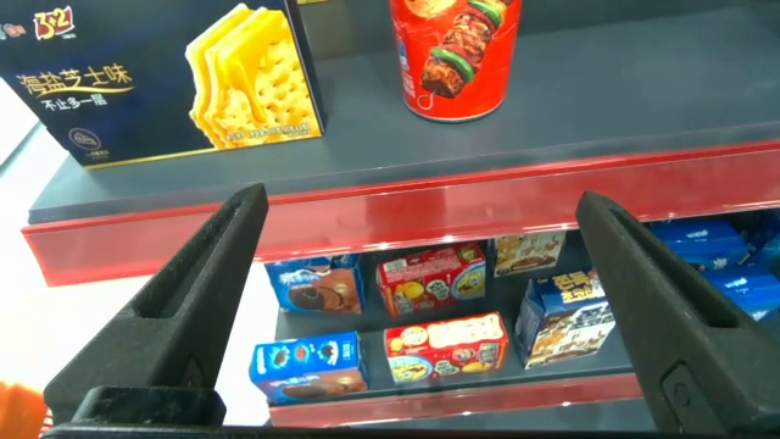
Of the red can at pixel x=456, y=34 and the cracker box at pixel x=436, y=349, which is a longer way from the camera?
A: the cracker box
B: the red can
A
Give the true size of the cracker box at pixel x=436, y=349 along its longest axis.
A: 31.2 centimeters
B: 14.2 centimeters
B
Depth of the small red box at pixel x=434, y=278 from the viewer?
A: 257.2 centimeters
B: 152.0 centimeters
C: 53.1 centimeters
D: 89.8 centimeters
C
